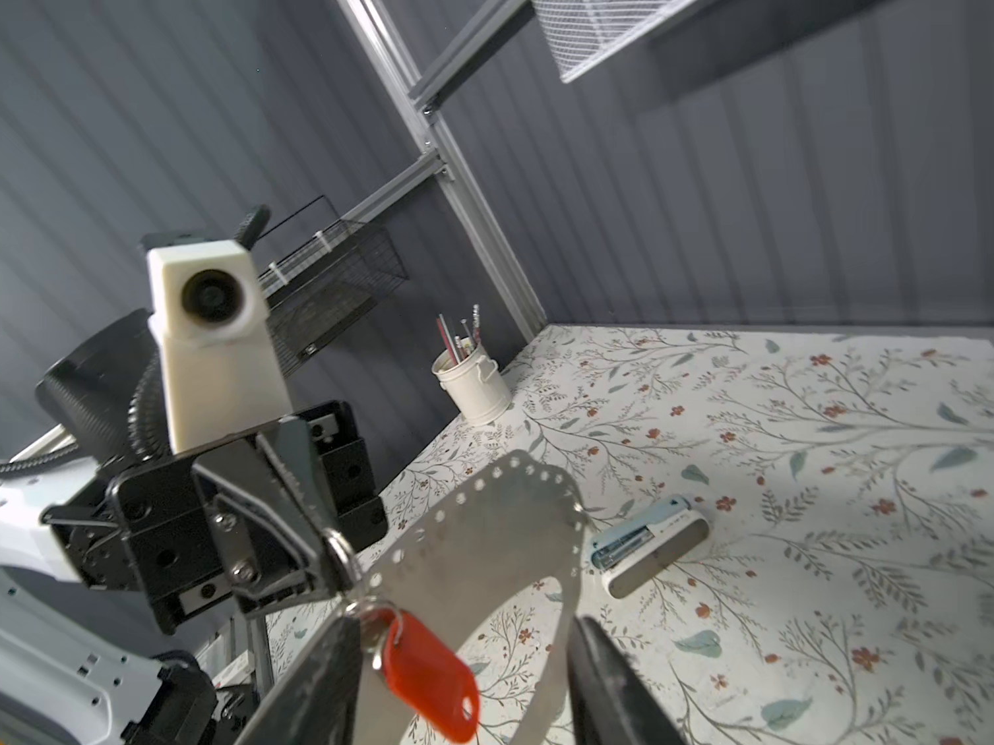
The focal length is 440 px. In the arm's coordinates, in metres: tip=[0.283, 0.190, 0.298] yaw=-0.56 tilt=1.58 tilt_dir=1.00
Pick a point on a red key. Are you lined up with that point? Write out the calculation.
Red key: pixel (428, 677)
Where the gripper would land if it went straight down: below the image
Offset right in the image ≈ -0.023 m
Offset up in the image ≈ 0.013 m
Image right, in the arm's axes = (cos(yaw), sin(yaw)) = (cos(-0.56), sin(-0.56)) = (0.847, -0.531)
Image up, in the arm's axes = (-sin(yaw), cos(yaw)) = (0.531, 0.847)
Move = offset right * image right + offset up * image up = -0.023 * (0.847, -0.531) + 0.013 * (0.531, 0.847) = (-0.013, 0.023) m
Goal = tip + move = (0.283, 0.190) + (-0.013, 0.023) = (0.270, 0.213) m
Length of the move = sqrt((-0.013)^2 + 0.023^2) = 0.026 m
Lined up (within 0.02 m)? 0.026 >= 0.02, so no
